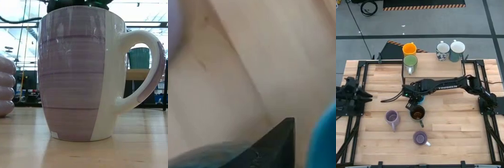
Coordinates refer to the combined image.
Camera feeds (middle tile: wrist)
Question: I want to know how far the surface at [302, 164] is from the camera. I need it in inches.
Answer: Approximately 7.5 inches.

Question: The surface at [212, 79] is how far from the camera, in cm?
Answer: It's about 21.1 centimetres away.

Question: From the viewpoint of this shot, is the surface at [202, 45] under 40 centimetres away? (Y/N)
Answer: Y

